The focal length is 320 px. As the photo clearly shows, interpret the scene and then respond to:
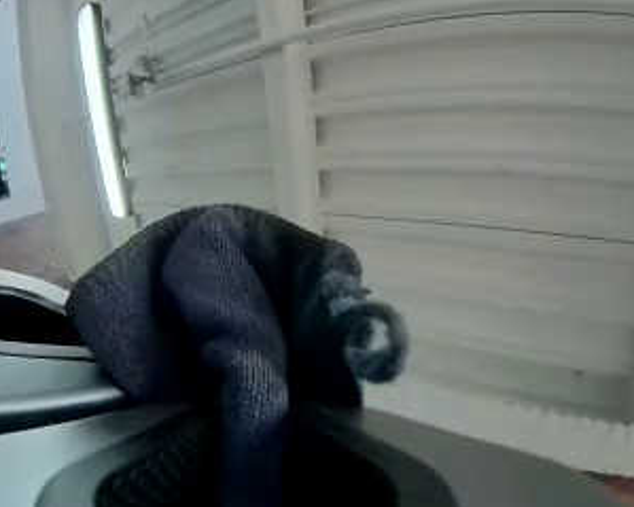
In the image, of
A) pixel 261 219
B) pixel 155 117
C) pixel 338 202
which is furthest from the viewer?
pixel 155 117

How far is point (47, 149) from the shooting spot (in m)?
1.81

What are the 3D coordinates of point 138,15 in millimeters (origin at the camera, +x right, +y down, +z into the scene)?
(-971, -1368, 1391)

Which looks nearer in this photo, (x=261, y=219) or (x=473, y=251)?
(x=261, y=219)

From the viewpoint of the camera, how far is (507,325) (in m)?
1.13

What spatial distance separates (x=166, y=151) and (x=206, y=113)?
0.40 meters

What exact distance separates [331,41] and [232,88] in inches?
20.16

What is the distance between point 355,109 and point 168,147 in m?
1.11

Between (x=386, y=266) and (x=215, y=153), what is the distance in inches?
38.26

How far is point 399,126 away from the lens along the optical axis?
1075mm

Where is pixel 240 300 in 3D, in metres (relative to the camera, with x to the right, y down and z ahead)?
(-0.024, 0.015, 0.100)

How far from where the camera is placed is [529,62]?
82.4cm

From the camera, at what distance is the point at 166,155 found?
1666 mm

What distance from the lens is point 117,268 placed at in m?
0.09

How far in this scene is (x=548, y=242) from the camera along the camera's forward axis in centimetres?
98.1

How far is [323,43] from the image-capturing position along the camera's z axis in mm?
1069

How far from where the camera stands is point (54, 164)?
1856 mm

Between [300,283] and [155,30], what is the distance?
195.0cm

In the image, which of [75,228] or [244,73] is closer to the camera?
[244,73]

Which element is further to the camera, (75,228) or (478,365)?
(75,228)

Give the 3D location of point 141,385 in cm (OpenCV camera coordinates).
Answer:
(-5.6, 4.4, 9.2)

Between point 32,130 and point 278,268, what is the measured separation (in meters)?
2.81

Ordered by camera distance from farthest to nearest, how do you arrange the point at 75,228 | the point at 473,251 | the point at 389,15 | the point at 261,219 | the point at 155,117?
the point at 75,228 > the point at 155,117 > the point at 473,251 > the point at 389,15 > the point at 261,219
